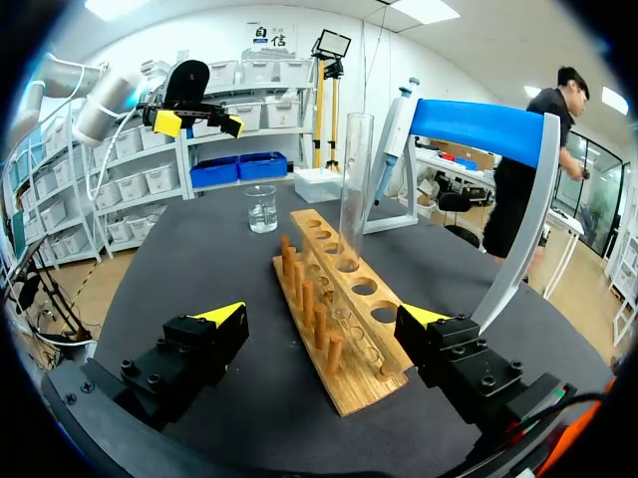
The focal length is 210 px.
Question: Work out how far pixel (x=480, y=115) is from the camera's viewpoint. (Unit: centimetres) Roughly is fine. Answer in JSON.
Answer: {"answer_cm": 18}

Question: Estimate the distance between the camera and pixel (x=482, y=298). (Unit: centimetres) Roughly is fine. Answer in JSON.
Answer: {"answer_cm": 24}

Question: For this image, determine the depth of pixel (x=302, y=156). (Unit: centimetres) Roughly is fine. Answer in JSON.
Answer: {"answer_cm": 221}

Question: Who's farther from the camera here, pixel (x=354, y=110) or pixel (x=242, y=69)? Answer in JSON.
Answer: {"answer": "pixel (x=354, y=110)"}

